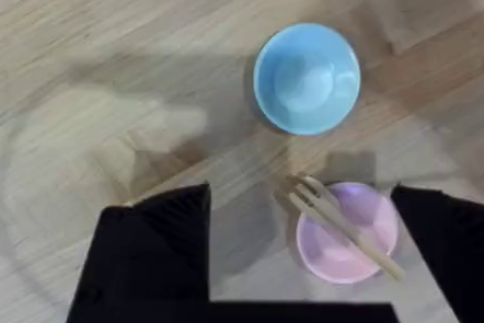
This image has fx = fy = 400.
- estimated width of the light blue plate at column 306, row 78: 8.0 cm.
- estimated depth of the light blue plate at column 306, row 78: 29.7 cm.
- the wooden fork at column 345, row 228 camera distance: 30.3 cm.
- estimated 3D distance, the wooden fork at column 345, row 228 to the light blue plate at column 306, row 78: 11.7 cm.
